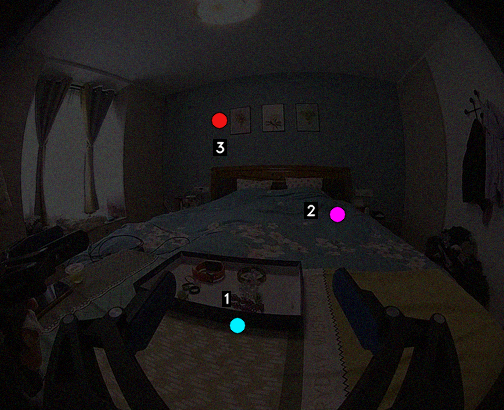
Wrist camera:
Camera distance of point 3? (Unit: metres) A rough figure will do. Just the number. 2.5
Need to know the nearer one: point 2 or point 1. point 1
